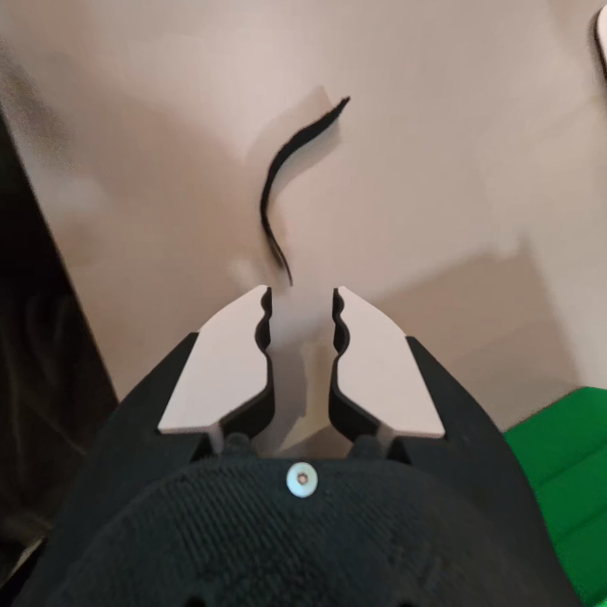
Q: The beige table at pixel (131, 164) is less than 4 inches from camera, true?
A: No.
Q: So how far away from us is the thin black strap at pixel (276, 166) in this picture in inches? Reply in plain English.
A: Roughly 7.2 inches.
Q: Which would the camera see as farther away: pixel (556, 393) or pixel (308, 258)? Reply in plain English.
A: That's pixel (556, 393).
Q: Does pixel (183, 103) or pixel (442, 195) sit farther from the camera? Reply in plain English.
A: I'd go with pixel (442, 195).
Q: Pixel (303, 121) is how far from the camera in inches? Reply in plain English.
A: Roughly 7.4 inches.
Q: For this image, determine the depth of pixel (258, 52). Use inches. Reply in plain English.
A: It's 7.3 inches away.
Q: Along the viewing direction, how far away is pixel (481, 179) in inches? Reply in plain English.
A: The camera is 8.3 inches from pixel (481, 179).
